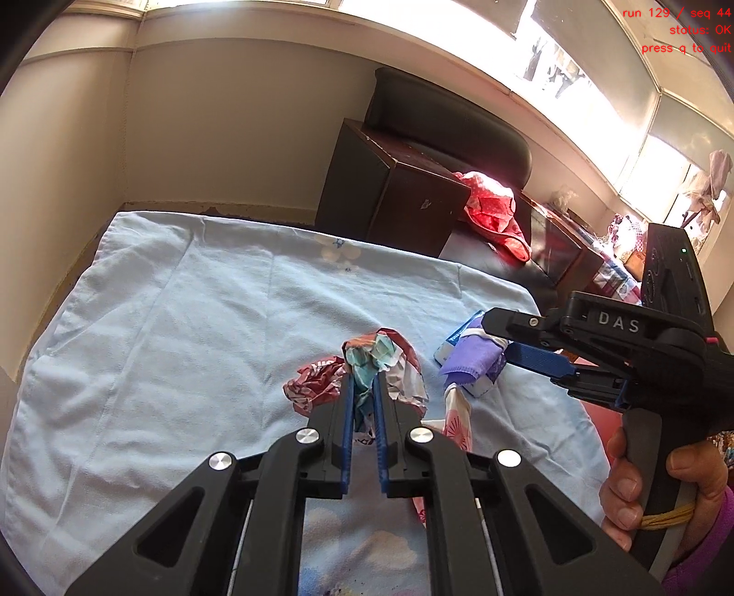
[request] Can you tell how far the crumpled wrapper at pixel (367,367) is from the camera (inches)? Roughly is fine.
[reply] The camera is 5in from the crumpled wrapper at pixel (367,367).
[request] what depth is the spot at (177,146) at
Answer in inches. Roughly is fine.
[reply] Roughly 32in from the viewpoint.
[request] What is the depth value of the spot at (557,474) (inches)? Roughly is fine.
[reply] I'd estimate 7in.
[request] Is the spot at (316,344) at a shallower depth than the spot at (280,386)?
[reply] No.
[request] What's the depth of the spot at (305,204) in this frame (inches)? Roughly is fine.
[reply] Close to 48in.
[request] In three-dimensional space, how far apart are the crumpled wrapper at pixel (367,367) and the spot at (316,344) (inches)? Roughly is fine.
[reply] It comes to 3in.
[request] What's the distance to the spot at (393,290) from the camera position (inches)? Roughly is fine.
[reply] The spot at (393,290) sits about 11in away.
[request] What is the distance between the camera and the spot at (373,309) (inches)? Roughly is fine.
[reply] The camera is 10in from the spot at (373,309).
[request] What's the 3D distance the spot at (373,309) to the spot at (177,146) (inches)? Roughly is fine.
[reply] That's roughly 45in.
